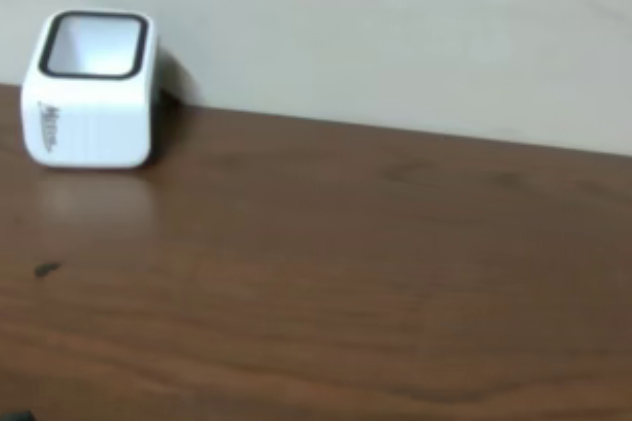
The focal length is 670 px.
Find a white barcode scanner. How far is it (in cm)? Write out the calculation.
Location: (85, 91)
Edges: (24, 85), (151, 92)
Apparent span = √((151 − 24)² + (92 − 85)²) = 127 px
Physical span ≈ 8.7 cm
Distance = focal length × physical span ÷ apparent span = 670 × 8.7 ÷ 127 = 45.9 cm
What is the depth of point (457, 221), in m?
0.480
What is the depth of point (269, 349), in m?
0.349
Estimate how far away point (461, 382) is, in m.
0.343
